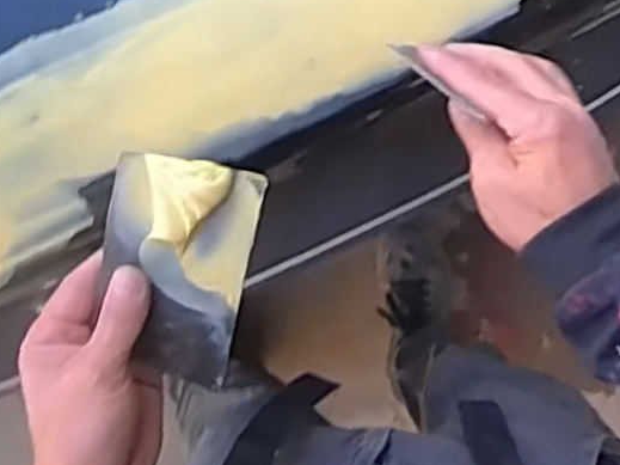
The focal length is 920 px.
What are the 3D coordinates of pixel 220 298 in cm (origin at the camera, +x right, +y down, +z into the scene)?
(-4.6, 3.3, 47.6)

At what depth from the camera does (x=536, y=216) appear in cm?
45.1

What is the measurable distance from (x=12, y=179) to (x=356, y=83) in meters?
0.23

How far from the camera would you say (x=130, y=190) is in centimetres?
44.6

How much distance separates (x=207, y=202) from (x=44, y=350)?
0.365 feet

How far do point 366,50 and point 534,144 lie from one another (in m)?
0.16

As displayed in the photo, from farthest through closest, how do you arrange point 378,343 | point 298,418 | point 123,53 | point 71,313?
point 378,343
point 298,418
point 123,53
point 71,313

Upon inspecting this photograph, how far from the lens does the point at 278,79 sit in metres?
0.58

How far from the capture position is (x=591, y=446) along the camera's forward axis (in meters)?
0.62

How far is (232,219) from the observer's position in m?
0.46

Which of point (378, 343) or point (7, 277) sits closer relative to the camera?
point (7, 277)

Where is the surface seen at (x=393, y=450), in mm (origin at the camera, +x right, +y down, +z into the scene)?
(60, 154, 677)

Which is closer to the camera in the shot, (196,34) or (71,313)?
(71,313)

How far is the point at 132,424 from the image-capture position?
0.46 m

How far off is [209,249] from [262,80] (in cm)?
15.9

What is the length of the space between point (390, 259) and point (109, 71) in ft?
2.51

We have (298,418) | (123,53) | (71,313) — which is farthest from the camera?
(298,418)

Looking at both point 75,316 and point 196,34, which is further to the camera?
point 196,34

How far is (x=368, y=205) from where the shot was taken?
833mm

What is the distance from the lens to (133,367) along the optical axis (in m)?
0.48

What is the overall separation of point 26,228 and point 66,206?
30mm

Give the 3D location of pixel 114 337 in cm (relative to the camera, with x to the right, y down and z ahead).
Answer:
(-9.5, 5.0, 45.2)

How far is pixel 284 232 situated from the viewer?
32.18 inches
